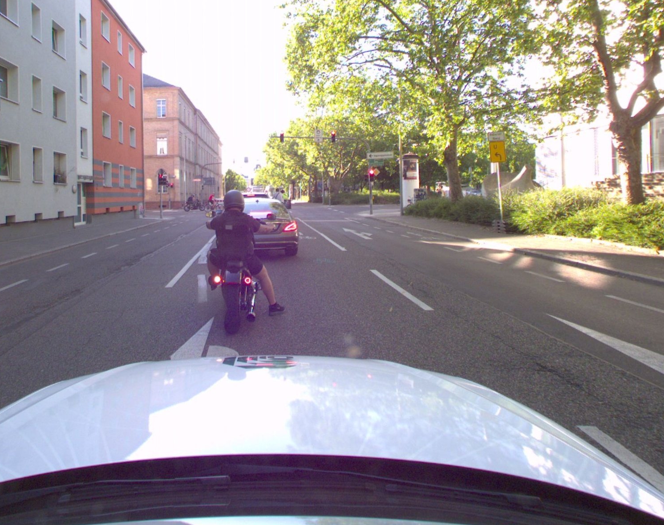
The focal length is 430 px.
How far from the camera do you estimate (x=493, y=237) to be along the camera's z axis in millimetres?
15089

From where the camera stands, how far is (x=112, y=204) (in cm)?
2277

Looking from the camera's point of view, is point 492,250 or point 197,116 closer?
point 492,250

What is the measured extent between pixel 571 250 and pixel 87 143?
1998 cm

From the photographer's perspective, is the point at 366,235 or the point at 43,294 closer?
the point at 43,294

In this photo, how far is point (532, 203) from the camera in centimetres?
1571

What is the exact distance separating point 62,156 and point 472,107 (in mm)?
21109

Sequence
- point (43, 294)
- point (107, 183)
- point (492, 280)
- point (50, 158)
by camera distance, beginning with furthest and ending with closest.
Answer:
point (107, 183)
point (50, 158)
point (492, 280)
point (43, 294)

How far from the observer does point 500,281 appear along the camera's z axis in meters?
8.16

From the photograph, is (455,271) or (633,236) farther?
(633,236)

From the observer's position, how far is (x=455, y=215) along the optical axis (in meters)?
20.9

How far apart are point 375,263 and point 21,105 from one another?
13.5m

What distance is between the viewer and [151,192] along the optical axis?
45037 mm

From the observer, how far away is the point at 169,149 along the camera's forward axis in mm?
44654

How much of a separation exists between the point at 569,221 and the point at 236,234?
1162 cm

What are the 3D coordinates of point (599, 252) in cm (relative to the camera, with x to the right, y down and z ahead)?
(591, -34, 1127)

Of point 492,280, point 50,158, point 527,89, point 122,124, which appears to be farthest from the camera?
point 122,124

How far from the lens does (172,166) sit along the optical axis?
4505cm

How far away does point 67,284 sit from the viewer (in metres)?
7.26

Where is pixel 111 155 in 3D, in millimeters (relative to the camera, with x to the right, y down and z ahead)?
(-12716, -5955, 22478)

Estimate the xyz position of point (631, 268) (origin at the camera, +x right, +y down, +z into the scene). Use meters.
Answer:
(5.50, -0.01, 9.52)

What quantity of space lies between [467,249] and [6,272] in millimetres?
11416

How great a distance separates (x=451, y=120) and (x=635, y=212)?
1096 cm
